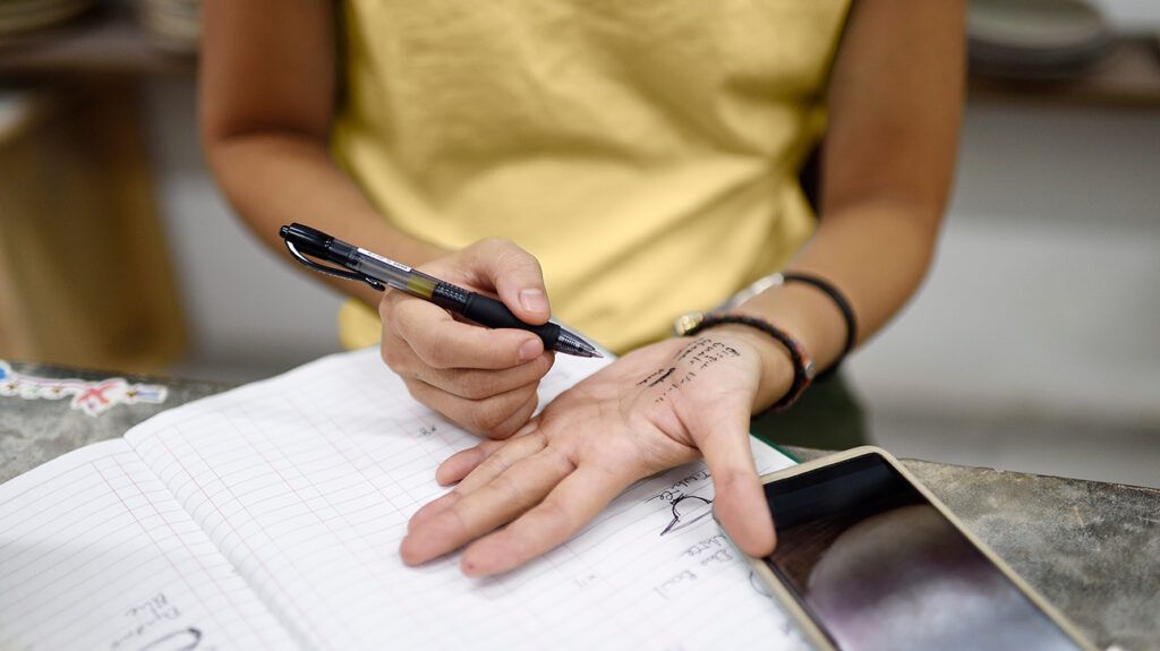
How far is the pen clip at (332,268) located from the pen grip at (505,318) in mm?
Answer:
75
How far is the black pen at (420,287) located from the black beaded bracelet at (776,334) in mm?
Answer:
150
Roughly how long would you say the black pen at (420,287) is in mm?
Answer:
133
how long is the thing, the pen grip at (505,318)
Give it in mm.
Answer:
38
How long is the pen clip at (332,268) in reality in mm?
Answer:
45
